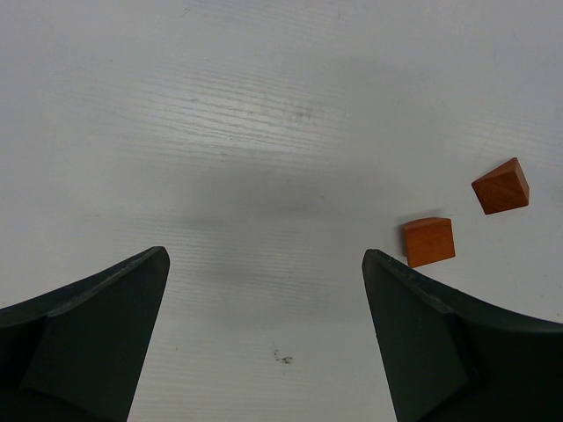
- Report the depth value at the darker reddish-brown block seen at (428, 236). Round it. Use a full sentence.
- From where the picture was taken, the darker reddish-brown block seen at (428, 236) is about 10 inches away.
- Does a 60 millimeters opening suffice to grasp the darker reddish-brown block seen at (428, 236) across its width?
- yes
